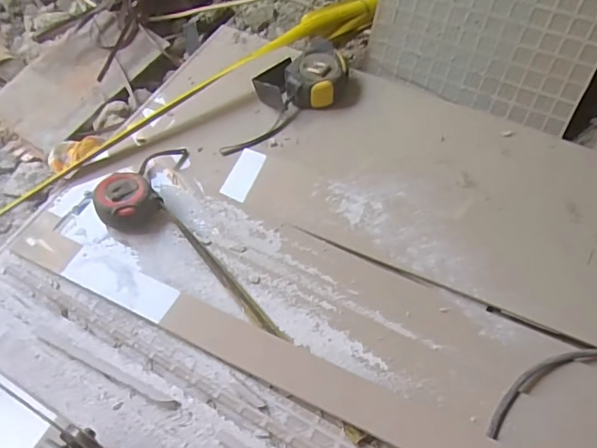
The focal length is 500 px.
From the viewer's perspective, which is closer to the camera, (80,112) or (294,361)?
(294,361)

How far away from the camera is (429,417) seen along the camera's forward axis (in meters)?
0.417

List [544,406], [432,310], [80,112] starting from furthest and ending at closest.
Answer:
[80,112] → [432,310] → [544,406]

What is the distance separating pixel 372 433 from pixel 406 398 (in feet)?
0.145

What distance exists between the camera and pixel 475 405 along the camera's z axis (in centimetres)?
42.1

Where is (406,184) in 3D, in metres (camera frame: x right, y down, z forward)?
(0.127, -0.047, 0.588)

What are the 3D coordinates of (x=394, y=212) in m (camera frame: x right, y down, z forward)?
(0.106, -0.013, 0.552)

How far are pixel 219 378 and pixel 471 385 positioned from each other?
22.1 centimetres

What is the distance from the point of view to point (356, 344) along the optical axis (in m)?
0.457

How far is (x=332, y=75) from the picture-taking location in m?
0.648

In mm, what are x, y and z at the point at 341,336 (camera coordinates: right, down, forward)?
(40, 105, 461)

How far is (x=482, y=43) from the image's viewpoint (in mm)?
660

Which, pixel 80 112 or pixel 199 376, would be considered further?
pixel 80 112

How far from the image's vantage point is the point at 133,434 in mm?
398

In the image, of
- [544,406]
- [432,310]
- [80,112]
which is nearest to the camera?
[544,406]

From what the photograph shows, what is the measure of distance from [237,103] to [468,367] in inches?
17.58

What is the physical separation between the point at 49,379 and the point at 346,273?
0.285m

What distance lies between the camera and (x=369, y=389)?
1.400ft

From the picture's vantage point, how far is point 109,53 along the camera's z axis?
820 millimetres

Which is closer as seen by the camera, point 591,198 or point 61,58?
point 591,198

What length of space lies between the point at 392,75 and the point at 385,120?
3.91 inches

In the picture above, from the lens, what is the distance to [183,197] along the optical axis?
568mm

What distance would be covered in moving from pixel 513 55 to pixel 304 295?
1.414 feet
